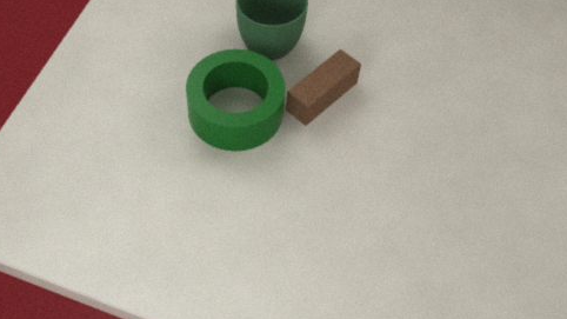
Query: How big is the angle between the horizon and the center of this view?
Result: 56°
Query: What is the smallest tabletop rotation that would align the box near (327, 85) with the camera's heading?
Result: 39°
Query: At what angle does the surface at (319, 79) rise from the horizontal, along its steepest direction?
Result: 0°
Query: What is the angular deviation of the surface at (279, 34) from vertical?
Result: 2°
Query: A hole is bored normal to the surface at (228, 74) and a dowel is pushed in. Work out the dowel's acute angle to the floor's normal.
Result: 90°
